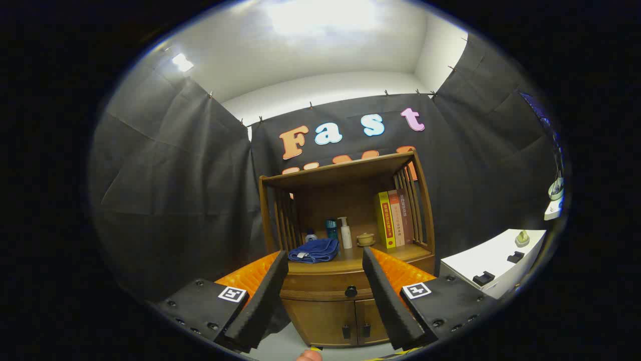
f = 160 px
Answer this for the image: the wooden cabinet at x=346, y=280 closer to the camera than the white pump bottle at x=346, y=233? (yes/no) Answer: Yes.
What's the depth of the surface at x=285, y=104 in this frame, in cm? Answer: Around 169 centimetres.
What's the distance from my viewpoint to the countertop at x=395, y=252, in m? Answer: Around 0.55 metres.
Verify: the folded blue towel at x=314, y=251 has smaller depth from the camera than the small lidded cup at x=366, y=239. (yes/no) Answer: Yes.
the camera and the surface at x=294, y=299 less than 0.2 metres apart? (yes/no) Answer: No.
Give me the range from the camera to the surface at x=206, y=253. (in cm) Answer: Around 62 centimetres.
